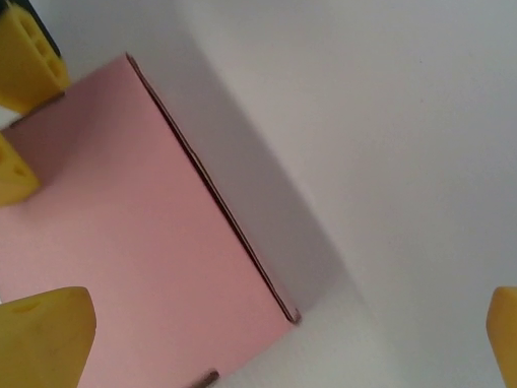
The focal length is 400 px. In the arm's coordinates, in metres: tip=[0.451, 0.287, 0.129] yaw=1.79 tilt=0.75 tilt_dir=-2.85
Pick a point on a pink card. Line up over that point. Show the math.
Pink card: pixel (125, 223)
Where the gripper would land: (309, 288)
Offset right in the image ≈ -0.082 m
Offset up in the image ≈ 0.028 m
Image right, in the arm's axes = (cos(yaw), sin(yaw)) = (cos(1.79), sin(1.79)) = (-0.217, 0.976)
Image up, in the arm's axes = (-sin(yaw), cos(yaw)) = (-0.976, -0.217)
Move = offset right · image right + offset up · image up = -0.082 · (-0.217, 0.976) + 0.028 · (-0.976, -0.217) = (-0.010, -0.086) m
New position = tip + move = (0.451, 0.287) + (-0.010, -0.086) = (0.441, 0.201) m
Length of the move = √((-0.010)² + (-0.086)²) = 0.087 m
Lined up before the move (within 0.02 m)? 0.087 ≥ 0.02, so no
